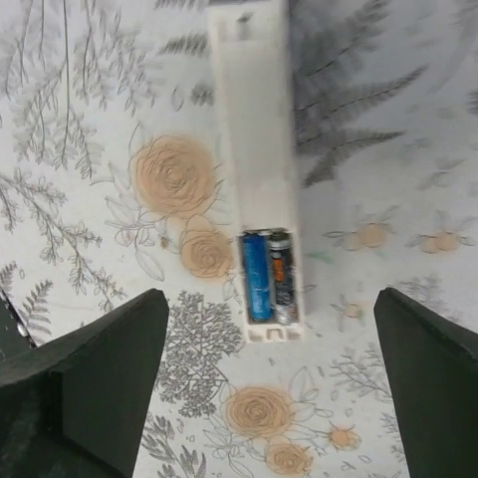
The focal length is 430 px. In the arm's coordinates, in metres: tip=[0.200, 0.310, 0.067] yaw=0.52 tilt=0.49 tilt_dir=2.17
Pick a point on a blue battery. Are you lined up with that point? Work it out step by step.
Blue battery: pixel (255, 263)
Where the gripper would land: (276, 247)
Error right in the picture ≈ -0.009 m
Error up in the picture ≈ -0.008 m
Picture right, in the arm's axes = (cos(yaw), sin(yaw)) = (cos(0.52), sin(0.52)) = (0.868, 0.497)
Picture up, in the arm's axes = (-sin(yaw), cos(yaw)) = (-0.497, 0.868)
Move = error right × picture right + error up × picture up = -0.009 × (0.868, 0.497) + (-0.008) × (-0.497, 0.868) = (-0.004, -0.011) m
New position = tip + move = (0.200, 0.310) + (-0.004, -0.011) = (0.196, 0.299) m
Length of the move = √((-0.004)² + (-0.011)²) = 0.012 m
Lined up (within 0.02 m)? 0.012 < 0.02, so yes
